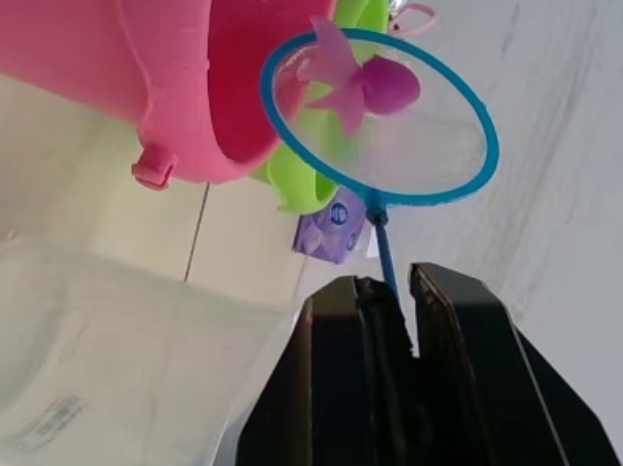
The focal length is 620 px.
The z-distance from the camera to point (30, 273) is 8.8 inches.
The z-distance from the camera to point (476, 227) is 29.2 inches.
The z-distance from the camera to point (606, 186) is 27.5 inches.
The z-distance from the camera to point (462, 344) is 2.7 inches.
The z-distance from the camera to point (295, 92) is 6.4 inches.
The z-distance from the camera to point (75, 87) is 6.7 inches.
